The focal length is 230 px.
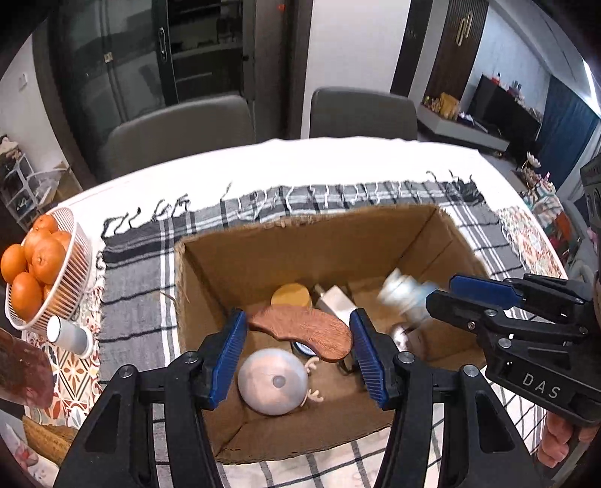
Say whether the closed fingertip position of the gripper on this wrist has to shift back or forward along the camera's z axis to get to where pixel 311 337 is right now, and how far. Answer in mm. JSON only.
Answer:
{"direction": "back", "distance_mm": 23}

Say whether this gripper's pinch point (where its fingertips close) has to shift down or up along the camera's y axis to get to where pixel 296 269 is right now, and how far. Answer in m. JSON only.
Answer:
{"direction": "up", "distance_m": 0.021}

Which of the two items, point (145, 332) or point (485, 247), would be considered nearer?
point (145, 332)

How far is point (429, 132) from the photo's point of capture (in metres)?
2.022

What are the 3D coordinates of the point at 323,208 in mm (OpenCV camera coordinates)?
(43, -77, 377)

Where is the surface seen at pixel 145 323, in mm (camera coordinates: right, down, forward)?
(-204, 91, 251)

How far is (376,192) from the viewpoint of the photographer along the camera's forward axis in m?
0.412

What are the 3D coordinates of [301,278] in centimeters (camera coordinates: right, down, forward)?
(0.4, 2.4, 24.0)

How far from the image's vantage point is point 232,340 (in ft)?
0.304

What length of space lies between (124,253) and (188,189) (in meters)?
0.170

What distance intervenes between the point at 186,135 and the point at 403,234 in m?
0.486

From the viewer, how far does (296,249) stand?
0.191 metres

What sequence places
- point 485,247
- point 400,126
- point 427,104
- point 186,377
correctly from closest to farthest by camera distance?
1. point 186,377
2. point 485,247
3. point 400,126
4. point 427,104

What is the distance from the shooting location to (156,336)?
24.4 cm

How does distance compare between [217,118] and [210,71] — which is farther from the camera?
[210,71]

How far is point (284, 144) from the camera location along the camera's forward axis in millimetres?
484

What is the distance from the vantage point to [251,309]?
26.4cm

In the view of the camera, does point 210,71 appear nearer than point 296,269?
No

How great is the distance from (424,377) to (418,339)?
20.4cm

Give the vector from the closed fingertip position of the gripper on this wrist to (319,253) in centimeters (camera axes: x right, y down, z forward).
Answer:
(1.9, -3.7, 7.4)

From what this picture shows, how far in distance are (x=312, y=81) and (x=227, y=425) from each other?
4.670 feet

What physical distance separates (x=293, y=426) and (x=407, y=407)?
14.1 centimetres

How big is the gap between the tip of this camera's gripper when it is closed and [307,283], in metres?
0.125

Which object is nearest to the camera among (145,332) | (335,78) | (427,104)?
(145,332)

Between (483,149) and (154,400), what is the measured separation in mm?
3679

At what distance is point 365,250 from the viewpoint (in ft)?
0.735

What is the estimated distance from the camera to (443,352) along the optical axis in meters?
0.206
